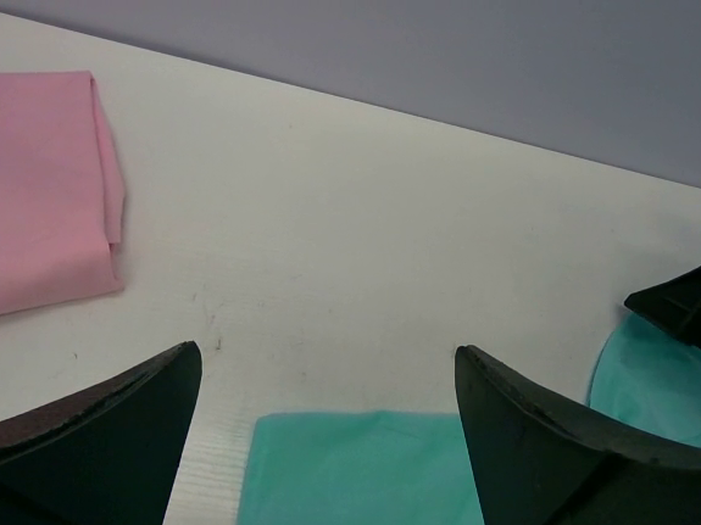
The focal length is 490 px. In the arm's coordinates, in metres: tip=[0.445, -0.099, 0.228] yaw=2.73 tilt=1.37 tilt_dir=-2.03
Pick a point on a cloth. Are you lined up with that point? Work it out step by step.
Cloth: at (39, 182)
Where the gripper would land, going straight down: (269, 453)
Error right in the image ≈ -0.183 m
Error up in the image ≈ 0.171 m
Image right, in the arm's axes = (cos(yaw), sin(yaw)) = (cos(2.73), sin(2.73)) = (-0.916, 0.400)
Image up, in the arm's axes = (-sin(yaw), cos(yaw)) = (-0.400, -0.916)
Move = error right · image right + error up · image up = -0.183 · (-0.916, 0.400) + 0.171 · (-0.400, -0.916) = (0.099, -0.230) m
Target = tip + move = (0.445, -0.099) + (0.099, -0.230) = (0.544, -0.329) m
Length of the move = √(0.099² + (-0.230)²) = 0.250 m
Lined up (within 0.02 m)? 0.250 ≥ 0.02, so no
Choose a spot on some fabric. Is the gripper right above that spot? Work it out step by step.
Fabric: at (356, 498)
Where the gripper would land, going straight down: (269, 453)
Error right in the image ≈ 0.062 m
Error up in the image ≈ -0.027 m
Image right, in the arm's axes = (cos(yaw), sin(yaw)) = (cos(2.73), sin(2.73)) = (-0.916, 0.400)
Image up, in the arm's axes = (-sin(yaw), cos(yaw)) = (-0.400, -0.916)
Move = error right · image right + error up · image up = 0.062 · (-0.916, 0.400) + (-0.027) · (-0.400, -0.916) = (-0.046, 0.050) m
Target = tip + move = (0.445, -0.099) + (-0.046, 0.050) = (0.399, -0.049) m
Length of the move = √((-0.046)² + 0.050²) = 0.068 m
Lined up (within 0.02 m)? 0.068 ≥ 0.02, so no
